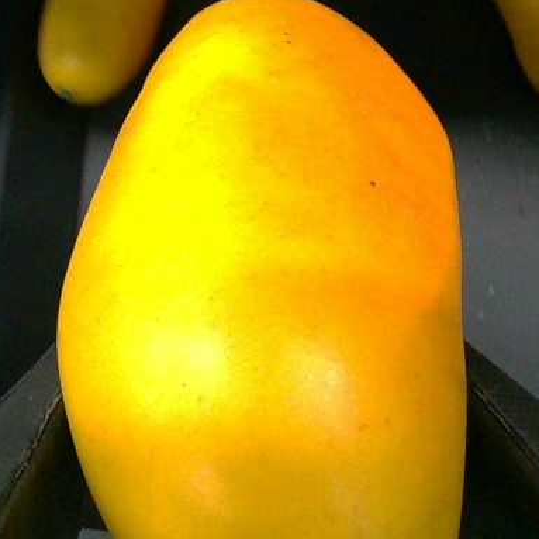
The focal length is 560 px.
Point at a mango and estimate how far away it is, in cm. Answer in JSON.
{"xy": [254, 216], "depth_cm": 6.4}
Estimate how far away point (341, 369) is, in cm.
6.0
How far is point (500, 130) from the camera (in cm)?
28.9
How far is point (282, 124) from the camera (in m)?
0.070
